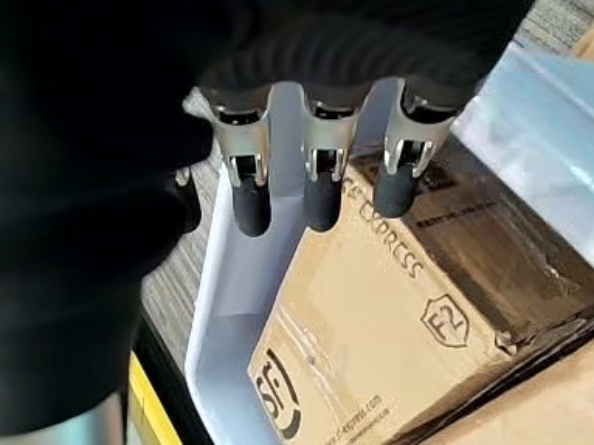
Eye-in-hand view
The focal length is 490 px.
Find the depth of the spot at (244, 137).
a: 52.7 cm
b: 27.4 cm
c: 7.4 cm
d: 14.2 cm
d
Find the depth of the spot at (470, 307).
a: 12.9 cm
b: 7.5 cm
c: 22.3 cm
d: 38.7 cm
c
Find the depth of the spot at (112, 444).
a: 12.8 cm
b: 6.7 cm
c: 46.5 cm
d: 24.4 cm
b
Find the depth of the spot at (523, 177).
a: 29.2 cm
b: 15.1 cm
b
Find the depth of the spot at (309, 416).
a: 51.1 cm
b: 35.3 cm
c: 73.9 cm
b
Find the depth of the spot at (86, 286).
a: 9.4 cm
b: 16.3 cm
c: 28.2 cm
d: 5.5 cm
d
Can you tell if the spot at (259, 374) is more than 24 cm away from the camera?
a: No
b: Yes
b
